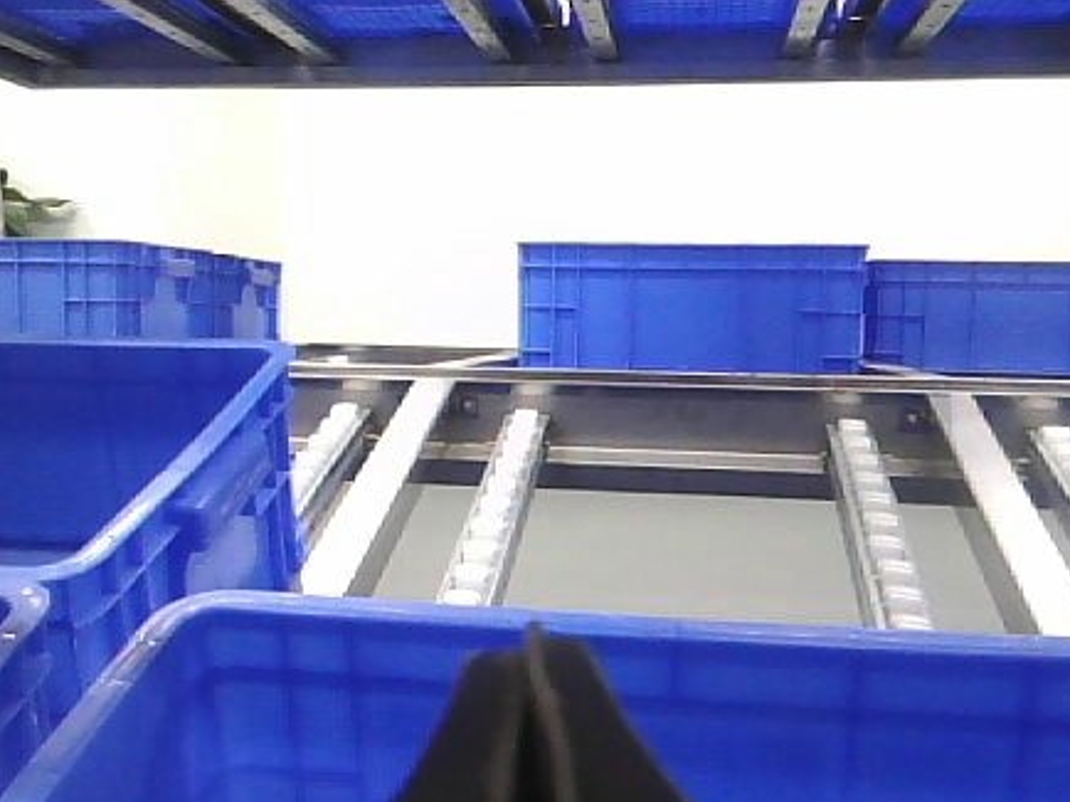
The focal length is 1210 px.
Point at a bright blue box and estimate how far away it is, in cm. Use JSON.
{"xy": [612, 307], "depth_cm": 152.4}
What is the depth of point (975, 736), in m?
0.475
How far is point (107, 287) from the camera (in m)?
1.573
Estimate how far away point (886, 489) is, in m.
0.983
